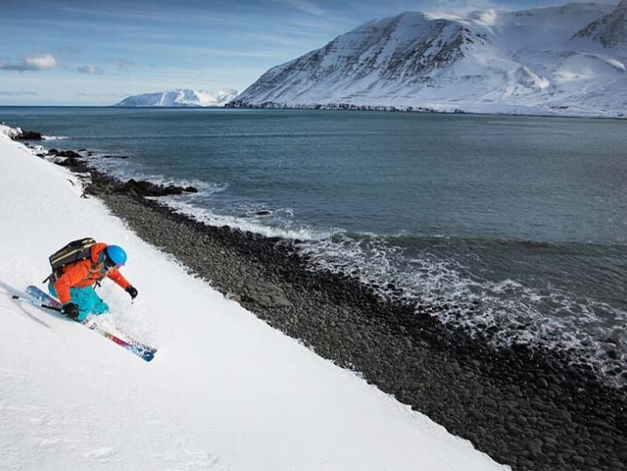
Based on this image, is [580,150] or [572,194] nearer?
[572,194]

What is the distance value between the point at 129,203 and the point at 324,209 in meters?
14.7

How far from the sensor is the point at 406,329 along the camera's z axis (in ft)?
53.3

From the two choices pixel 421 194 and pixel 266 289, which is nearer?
pixel 266 289

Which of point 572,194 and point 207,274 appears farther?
point 572,194

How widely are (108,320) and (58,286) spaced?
2.10 m

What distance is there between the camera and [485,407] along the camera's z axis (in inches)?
480

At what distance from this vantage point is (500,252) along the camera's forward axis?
80.8ft

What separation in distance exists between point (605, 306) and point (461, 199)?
19570mm

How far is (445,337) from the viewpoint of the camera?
1584 centimetres

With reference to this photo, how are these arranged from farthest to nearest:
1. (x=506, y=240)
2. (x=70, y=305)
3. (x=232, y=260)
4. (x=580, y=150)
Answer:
(x=580, y=150)
(x=506, y=240)
(x=232, y=260)
(x=70, y=305)

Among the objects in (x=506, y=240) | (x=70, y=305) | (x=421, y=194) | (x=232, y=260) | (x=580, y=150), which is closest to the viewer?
(x=70, y=305)

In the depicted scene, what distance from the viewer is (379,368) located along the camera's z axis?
1362 cm

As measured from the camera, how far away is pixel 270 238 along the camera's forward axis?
85.7 feet

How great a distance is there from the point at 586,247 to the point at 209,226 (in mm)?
23699

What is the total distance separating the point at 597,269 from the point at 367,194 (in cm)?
1982

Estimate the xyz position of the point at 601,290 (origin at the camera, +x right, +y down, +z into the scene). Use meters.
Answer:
(13.74, 2.62, 19.86)

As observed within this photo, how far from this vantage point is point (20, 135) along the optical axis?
253 ft

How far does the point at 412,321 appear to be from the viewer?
1683 cm

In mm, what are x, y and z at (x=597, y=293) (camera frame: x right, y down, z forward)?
(13337, 2713, 19575)

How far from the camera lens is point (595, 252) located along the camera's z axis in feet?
80.5

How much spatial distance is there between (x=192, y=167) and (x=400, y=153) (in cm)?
3381

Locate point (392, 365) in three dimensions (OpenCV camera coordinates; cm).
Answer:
(262, 433, 1381)
